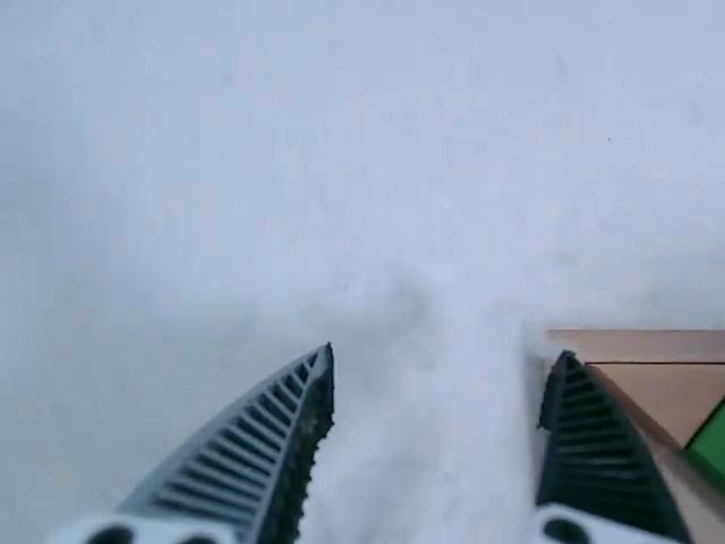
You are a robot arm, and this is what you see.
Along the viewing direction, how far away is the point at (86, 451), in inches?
I'd say 5.6 inches.

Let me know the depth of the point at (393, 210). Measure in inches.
Estimated at 6.1 inches.

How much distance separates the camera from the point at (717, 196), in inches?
6.2 inches or so.

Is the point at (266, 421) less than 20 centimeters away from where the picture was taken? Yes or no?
yes

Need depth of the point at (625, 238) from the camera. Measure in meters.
The depth is 0.155 meters.

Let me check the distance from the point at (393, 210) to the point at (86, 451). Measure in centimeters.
It's about 11.0 centimeters.

